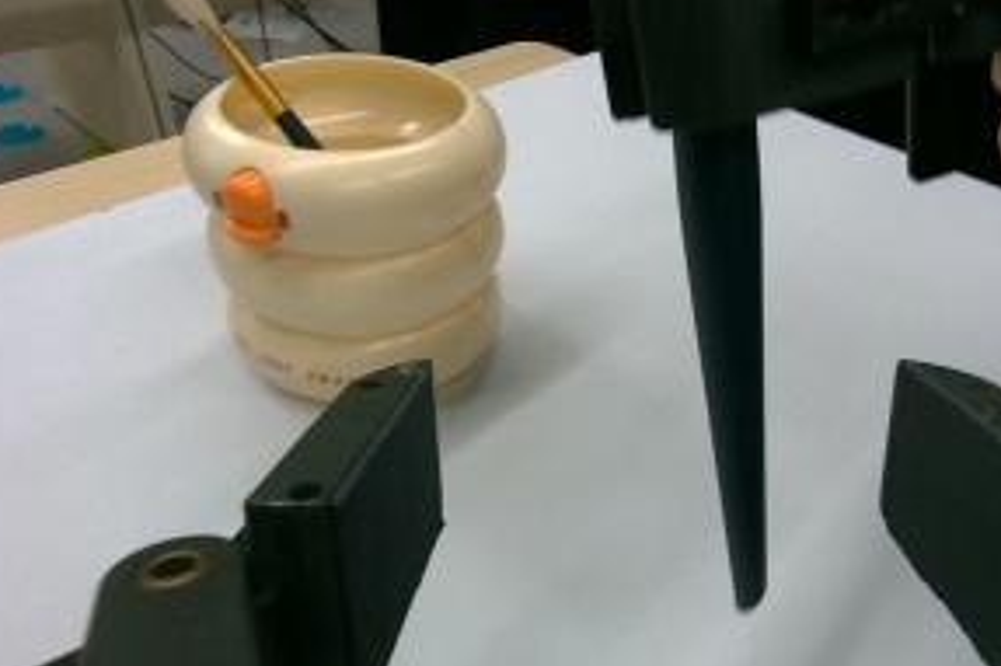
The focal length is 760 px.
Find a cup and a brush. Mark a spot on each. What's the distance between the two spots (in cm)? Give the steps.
Cup: at (354, 224), depth ≈ 22.1 cm
Brush: at (193, 12), depth ≈ 23.7 cm
Difference in the image plane ≈ 9.0 cm
Depth difference = 23.7 - 22.1 = 1.6 cm
Straight-line distance = sqrt(difference in the image plane^2 + depth difference^2) = sqrt(9.0^2 + 1.6^2) = 9.1 cm
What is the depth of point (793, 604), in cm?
23.4
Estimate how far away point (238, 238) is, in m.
0.222
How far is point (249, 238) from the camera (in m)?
0.220
